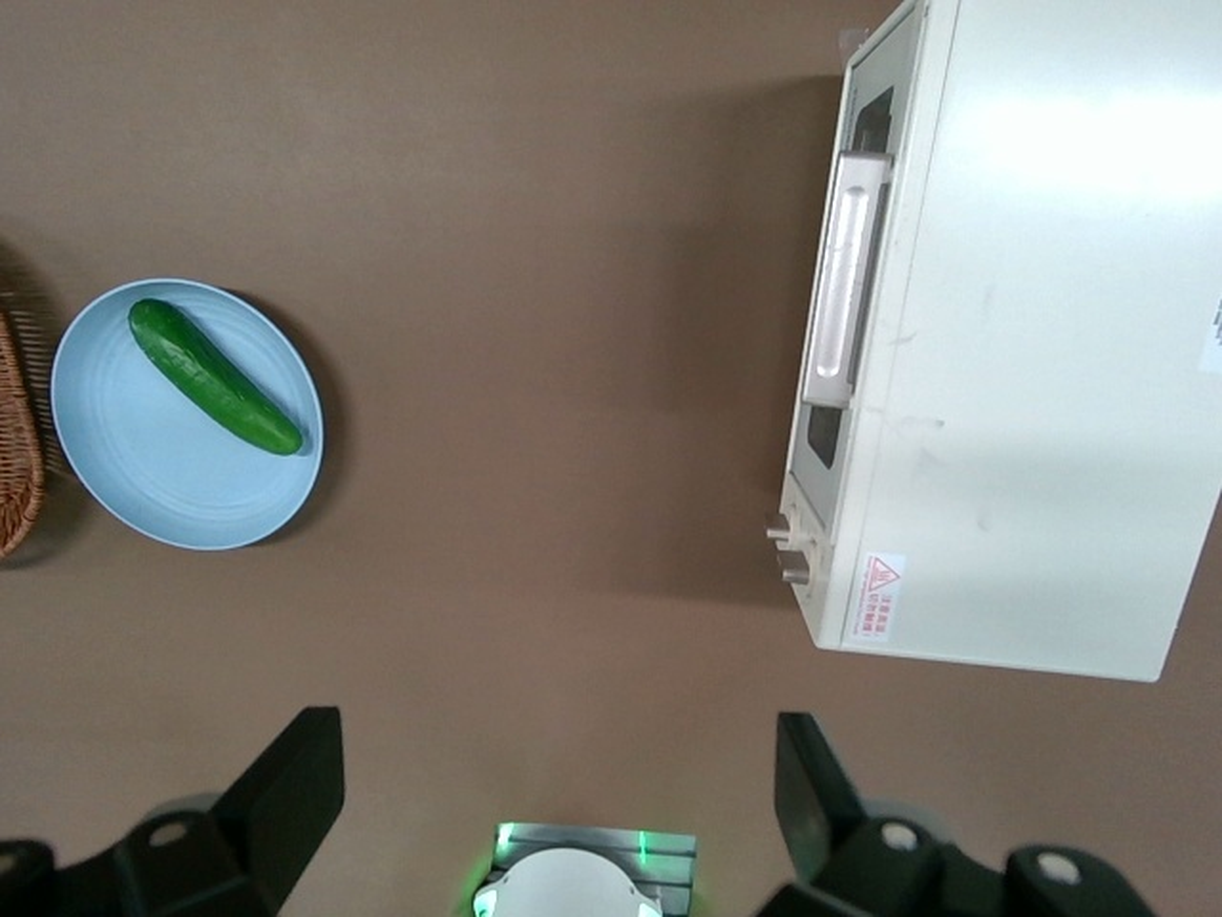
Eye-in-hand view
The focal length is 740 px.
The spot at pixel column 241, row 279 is 0 mm above the table.
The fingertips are 461 mm off the table.
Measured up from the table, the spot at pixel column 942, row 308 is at 208 mm.
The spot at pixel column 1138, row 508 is 210 mm above the table.
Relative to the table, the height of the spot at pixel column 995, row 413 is 209 mm.
